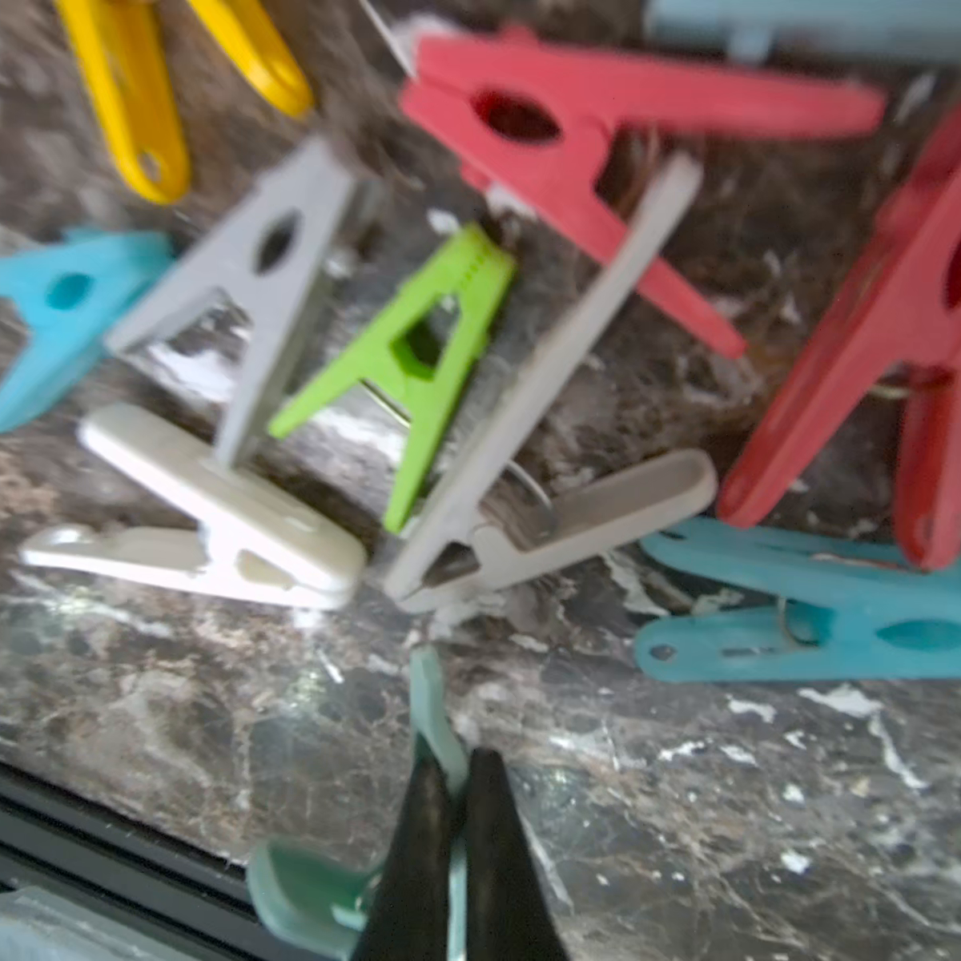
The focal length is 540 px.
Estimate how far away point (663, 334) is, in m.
0.084
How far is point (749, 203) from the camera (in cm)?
7.5
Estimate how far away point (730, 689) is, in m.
0.106
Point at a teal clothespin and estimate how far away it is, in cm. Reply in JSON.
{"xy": [73, 285], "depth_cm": 9.4}
